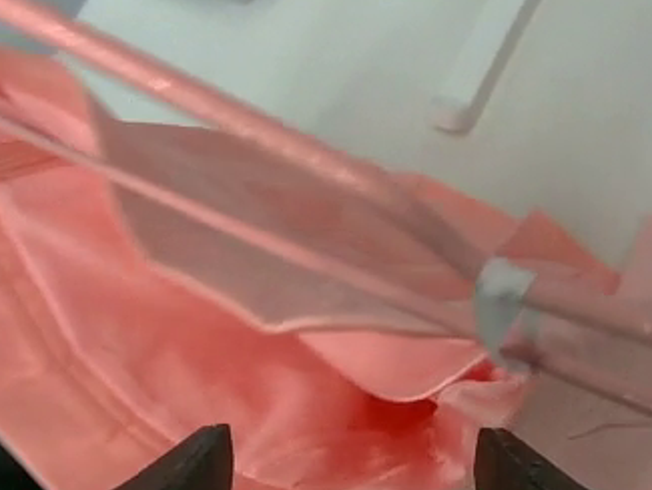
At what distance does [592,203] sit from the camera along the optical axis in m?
0.536

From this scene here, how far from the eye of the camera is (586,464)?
17.63 inches

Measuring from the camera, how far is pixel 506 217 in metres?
0.553

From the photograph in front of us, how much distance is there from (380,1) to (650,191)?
28.7 centimetres

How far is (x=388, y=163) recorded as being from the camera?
617mm

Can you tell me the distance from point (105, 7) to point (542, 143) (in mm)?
492

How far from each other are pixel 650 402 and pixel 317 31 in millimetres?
421

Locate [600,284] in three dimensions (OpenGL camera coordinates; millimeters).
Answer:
(178, -25, -502)

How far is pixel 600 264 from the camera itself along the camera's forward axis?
0.516 m

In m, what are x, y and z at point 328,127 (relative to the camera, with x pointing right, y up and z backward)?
(0.001, 0.096, -0.653)

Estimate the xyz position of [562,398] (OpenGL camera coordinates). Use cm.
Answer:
(14.3, -9.2, -46.2)

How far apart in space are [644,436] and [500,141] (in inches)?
9.52

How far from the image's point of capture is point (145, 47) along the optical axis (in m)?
0.779

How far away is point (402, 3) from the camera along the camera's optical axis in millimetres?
665

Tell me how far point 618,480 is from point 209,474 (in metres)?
0.378

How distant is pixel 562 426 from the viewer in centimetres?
45.8

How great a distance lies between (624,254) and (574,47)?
0.167 m

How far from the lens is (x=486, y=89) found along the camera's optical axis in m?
0.594
